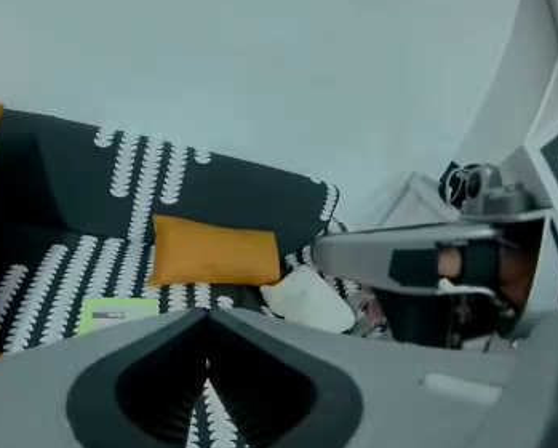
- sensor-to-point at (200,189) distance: 618 mm
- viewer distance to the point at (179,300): 543 mm
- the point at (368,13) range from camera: 546 mm
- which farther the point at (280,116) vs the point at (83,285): the point at (280,116)
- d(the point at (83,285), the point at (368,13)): 1036 mm
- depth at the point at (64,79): 354 mm
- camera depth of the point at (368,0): 521 mm
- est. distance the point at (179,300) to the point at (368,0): 944 mm
